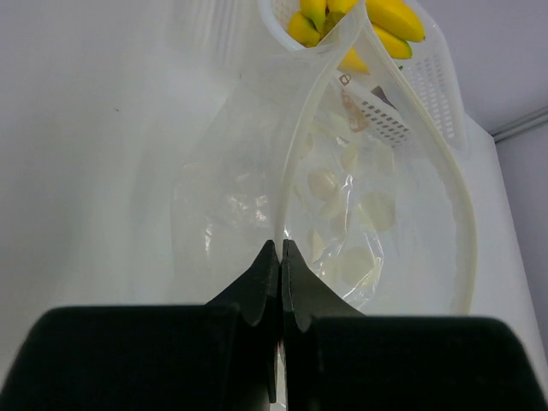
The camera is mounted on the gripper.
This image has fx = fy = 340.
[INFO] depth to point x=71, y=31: 28 cm
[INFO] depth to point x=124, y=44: 31 cm
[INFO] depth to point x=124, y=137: 28 cm
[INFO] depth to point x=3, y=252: 21 cm
